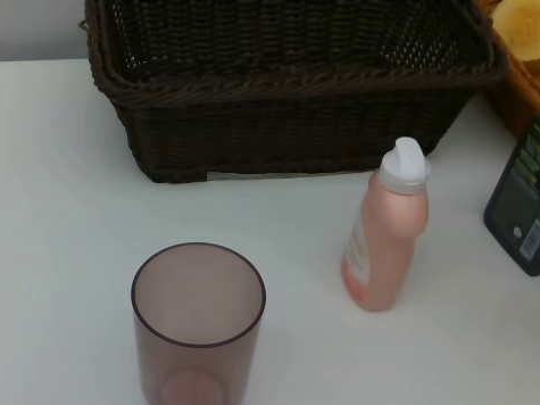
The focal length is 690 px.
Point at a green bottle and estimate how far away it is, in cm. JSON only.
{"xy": [521, 205], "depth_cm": 48.5}
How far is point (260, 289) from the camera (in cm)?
35.8
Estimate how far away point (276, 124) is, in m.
0.504
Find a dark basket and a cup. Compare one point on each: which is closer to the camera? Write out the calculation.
Dark basket: at (291, 141), depth ≈ 52.3 cm
Cup: at (199, 330), depth ≈ 41.3 cm
Comparison: 41.3 < 52.3
Closer: cup
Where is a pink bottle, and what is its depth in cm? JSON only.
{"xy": [384, 233], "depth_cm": 42.5}
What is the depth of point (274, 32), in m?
0.636
